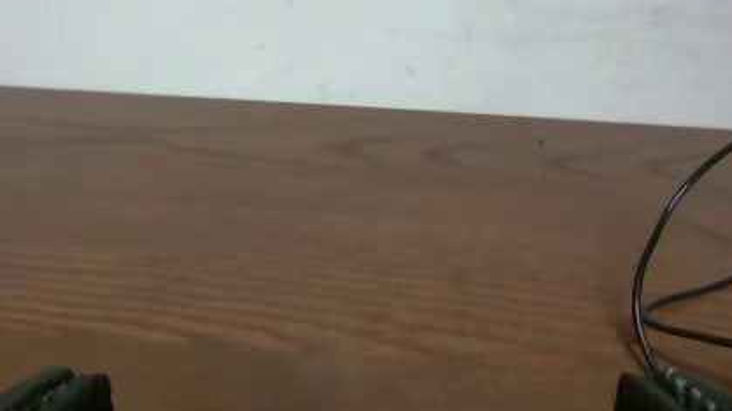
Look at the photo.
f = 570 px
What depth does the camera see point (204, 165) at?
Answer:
About 498 mm.
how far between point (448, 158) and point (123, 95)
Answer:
Close to 365 mm.
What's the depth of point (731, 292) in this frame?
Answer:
Point (731, 292) sits about 377 mm away.
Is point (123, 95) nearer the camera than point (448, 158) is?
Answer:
no
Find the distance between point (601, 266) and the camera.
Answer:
Somewhere near 397 mm.
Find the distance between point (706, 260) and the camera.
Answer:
About 407 mm from the camera.
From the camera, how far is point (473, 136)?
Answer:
It's 569 mm away.
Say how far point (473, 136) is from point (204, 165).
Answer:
Approximately 260 mm.
